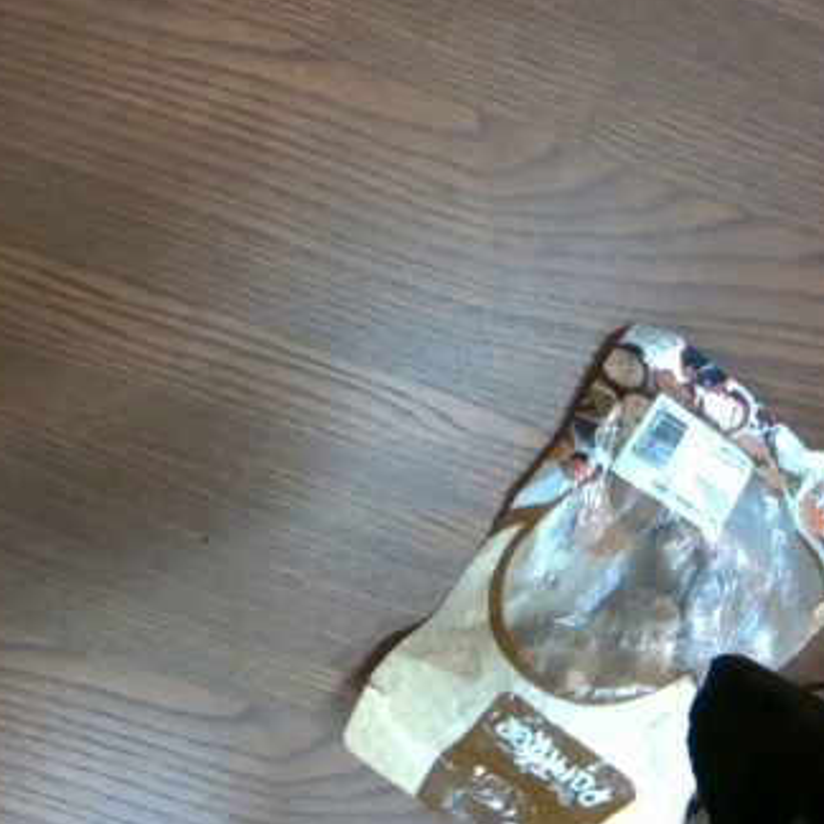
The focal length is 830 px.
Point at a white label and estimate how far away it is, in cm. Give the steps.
Position in the image: (682, 464)
Opposite edges: (634, 430), (736, 501)
Size in pixels = √((736 − 634)² + (501 − 430)²) = 124 px
True size ≈ 5.0 cm
Distance from the camera = focal length × true size / size in pixels = 830 × 5.0 / 124 = 33.5 cm
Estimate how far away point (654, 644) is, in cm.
34.2
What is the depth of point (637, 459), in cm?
35.0
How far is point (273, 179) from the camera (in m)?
0.363
